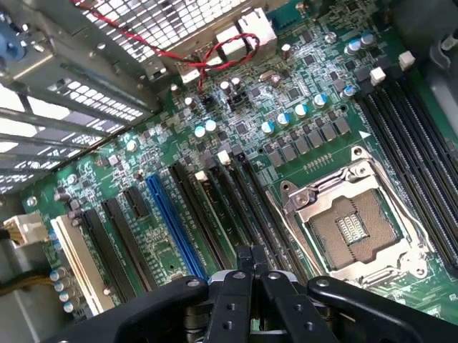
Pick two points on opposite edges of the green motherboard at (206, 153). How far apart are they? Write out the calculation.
Physical span ≈ 27.3 cm
Opposite edges: (30, 212), (357, 103)
Span in pixels = √((357 − 30)² + (212 − 103)²) = 345 px
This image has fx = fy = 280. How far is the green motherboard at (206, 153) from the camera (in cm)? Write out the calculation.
Depth = focal length × physical span ÷ span in pixels = 280 × 27.3 ÷ 345 = 22.2 cm
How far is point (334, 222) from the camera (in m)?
0.20
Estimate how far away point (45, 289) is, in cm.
22.2
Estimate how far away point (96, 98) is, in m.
0.15
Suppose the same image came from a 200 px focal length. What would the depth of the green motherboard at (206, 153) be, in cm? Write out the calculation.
Depth = focal length × physical span ÷ span in pixels = 200 × 27.3 ÷ 345 = 15.8 cm
